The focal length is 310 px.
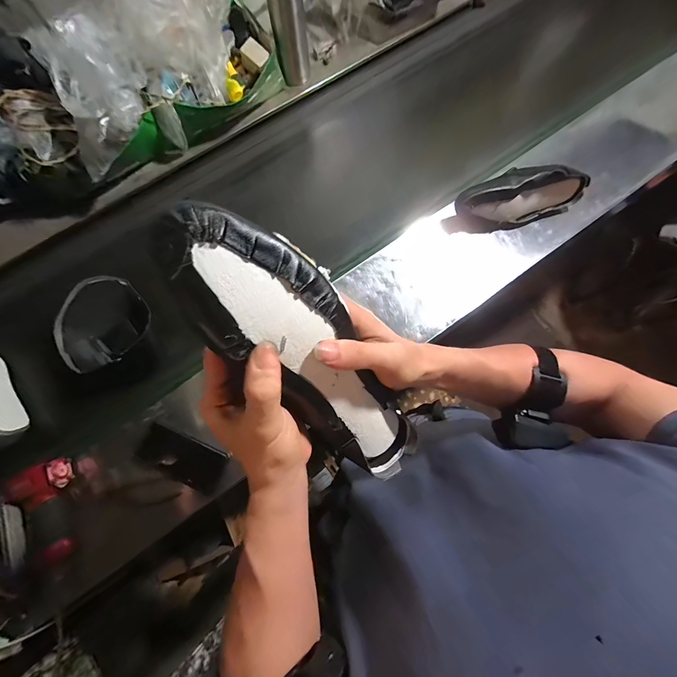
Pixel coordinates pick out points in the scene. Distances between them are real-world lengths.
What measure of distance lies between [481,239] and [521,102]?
0.829 m

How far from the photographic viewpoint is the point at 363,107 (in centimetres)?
122.8

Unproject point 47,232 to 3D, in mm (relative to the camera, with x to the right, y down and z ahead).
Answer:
(-665, -242, 702)

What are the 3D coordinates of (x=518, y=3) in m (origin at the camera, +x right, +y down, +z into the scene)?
(0.520, -0.966, 0.887)

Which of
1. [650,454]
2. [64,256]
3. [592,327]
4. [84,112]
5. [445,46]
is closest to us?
[650,454]

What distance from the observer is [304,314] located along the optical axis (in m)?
0.217

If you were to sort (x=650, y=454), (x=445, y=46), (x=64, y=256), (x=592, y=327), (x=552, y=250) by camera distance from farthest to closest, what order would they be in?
1. (x=592, y=327)
2. (x=445, y=46)
3. (x=64, y=256)
4. (x=552, y=250)
5. (x=650, y=454)

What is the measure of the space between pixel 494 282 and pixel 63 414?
1023 millimetres

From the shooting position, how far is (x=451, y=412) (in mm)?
528

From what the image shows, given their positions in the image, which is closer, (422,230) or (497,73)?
(422,230)

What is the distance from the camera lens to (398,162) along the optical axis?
1.362 m

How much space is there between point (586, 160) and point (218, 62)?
84.8 cm

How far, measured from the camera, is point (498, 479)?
0.271 metres

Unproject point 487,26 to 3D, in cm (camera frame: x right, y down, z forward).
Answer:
(46.2, -96.6, 95.3)

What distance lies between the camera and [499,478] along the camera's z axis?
272 mm

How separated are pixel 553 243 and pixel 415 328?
0.382 meters

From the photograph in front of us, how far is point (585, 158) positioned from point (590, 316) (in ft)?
2.438

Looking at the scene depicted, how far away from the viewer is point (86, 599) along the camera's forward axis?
22.87 inches

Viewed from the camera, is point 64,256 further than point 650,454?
Yes

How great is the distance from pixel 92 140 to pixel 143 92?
0.156 m

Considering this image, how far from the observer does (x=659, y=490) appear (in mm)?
198

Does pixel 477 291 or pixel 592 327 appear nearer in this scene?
pixel 477 291

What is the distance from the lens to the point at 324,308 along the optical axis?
0.226 meters
